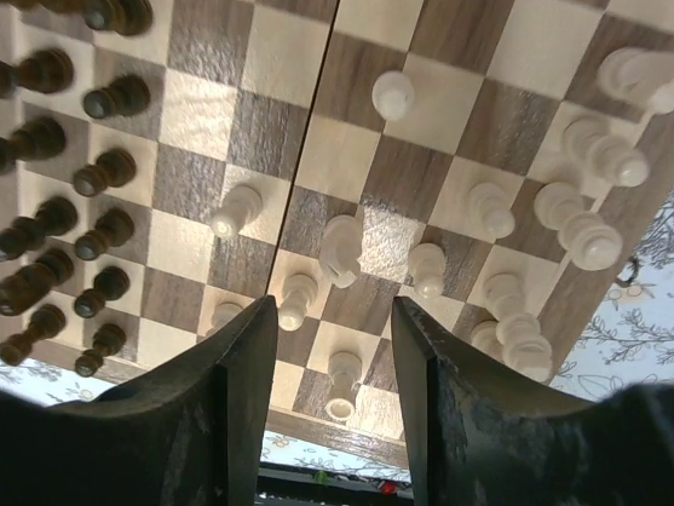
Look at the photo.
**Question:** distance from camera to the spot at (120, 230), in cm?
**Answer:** about 20.7 cm

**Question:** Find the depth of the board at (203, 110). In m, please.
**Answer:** about 0.188 m

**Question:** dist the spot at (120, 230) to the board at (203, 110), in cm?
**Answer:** about 6.6 cm

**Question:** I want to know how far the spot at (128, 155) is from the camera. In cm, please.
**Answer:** about 20.0 cm

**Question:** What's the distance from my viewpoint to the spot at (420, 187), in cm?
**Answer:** about 19.2 cm

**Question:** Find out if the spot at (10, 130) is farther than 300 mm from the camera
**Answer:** no

